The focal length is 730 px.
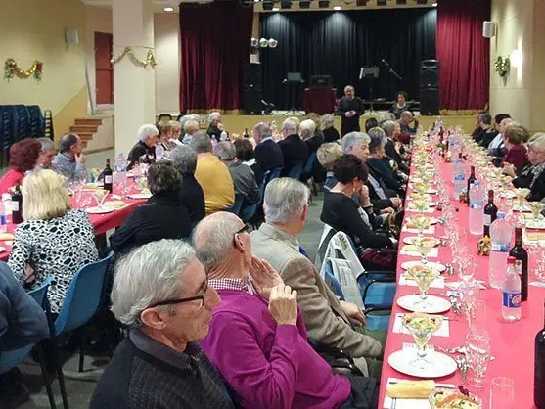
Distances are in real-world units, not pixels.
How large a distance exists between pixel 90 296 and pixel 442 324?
1904 mm

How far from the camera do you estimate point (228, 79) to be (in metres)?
19.9

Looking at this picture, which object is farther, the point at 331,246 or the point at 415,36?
the point at 415,36

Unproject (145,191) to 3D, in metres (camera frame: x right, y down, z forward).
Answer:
(-1.19, -0.12, 6.81)

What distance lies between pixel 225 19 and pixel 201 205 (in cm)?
1497

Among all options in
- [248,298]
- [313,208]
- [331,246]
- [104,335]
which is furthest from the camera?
[313,208]

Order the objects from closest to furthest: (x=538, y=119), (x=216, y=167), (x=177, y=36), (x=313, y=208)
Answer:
1. (x=216, y=167)
2. (x=313, y=208)
3. (x=538, y=119)
4. (x=177, y=36)

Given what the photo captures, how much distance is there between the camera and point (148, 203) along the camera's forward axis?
14.8ft

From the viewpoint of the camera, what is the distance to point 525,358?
245 centimetres

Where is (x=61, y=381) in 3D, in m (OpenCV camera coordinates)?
(-1.08, 0.90, 3.73)

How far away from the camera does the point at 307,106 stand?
1808 cm

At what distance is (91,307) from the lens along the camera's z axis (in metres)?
3.90

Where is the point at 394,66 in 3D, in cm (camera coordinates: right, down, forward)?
(349, -395, 2084)

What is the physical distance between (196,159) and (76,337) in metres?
1.63

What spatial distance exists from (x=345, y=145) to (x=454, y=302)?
164 inches

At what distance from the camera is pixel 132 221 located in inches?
173

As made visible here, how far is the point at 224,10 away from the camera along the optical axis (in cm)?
1964

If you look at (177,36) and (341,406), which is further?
(177,36)

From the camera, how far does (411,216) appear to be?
5.13 m

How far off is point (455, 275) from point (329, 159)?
309cm

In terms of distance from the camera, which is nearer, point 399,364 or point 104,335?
point 399,364

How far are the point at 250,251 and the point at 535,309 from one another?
127 centimetres

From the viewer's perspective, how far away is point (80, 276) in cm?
359
